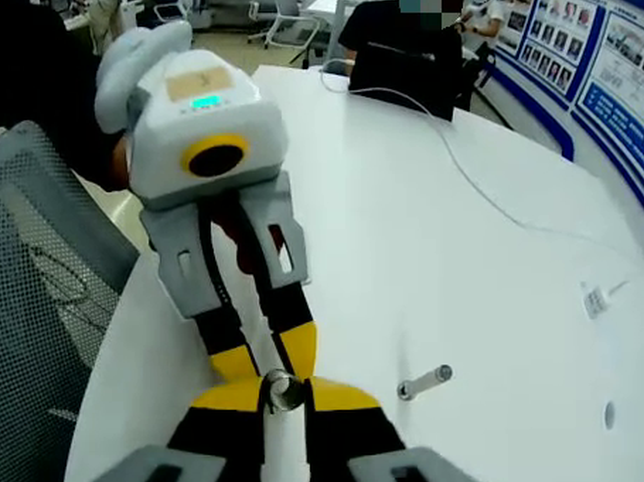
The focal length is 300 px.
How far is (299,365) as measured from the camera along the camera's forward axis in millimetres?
149

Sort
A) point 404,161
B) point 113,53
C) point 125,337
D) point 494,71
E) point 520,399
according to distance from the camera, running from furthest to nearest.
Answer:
point 494,71 > point 404,161 > point 520,399 > point 125,337 > point 113,53

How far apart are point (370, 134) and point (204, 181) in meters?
0.367

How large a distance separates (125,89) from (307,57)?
2124 millimetres

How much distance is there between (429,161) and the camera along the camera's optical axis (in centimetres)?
42.6

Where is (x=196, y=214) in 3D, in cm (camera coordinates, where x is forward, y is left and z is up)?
(14.5, 6.5, 1.4)

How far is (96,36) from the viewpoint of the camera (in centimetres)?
169.9

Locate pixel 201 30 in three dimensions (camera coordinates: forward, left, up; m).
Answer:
(3.269, 1.646, 3.089)

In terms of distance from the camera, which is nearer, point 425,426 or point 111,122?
point 111,122

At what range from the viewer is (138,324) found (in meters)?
0.200

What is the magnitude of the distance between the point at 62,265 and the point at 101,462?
164 mm

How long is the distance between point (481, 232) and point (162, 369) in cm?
37.9

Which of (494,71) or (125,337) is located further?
(494,71)

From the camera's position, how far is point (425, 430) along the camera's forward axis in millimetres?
191

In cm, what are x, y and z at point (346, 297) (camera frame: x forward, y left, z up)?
(25.6, -2.1, -4.9)

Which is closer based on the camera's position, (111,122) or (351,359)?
(111,122)

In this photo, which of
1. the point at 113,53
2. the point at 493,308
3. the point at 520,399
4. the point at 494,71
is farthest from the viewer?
the point at 494,71

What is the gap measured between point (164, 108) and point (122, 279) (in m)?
0.210

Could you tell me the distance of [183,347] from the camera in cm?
19.9

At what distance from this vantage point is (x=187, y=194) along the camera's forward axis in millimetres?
135

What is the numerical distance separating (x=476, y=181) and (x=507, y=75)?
3563mm

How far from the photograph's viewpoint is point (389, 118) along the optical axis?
498mm

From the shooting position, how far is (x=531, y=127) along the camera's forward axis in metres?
2.367
